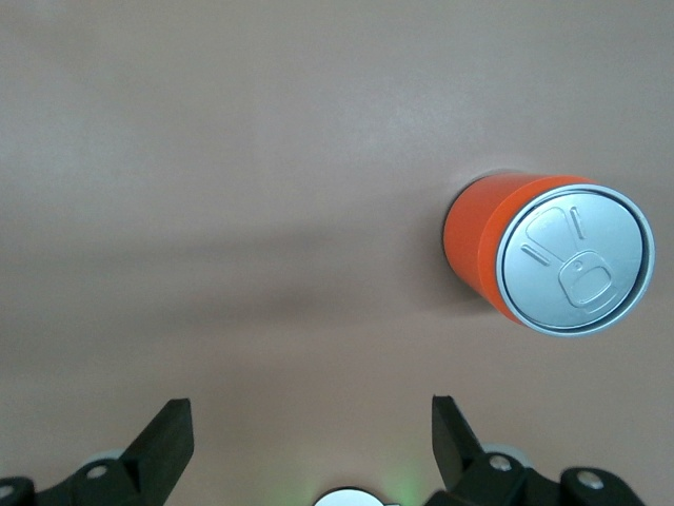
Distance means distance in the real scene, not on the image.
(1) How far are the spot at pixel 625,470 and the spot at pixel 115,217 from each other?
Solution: 94.6 cm
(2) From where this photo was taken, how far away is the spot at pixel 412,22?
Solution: 56.0 cm
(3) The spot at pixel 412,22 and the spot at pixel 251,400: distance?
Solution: 63.1 cm
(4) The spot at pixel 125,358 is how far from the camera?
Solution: 67.3 cm
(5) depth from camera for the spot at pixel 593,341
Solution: 65.3 cm
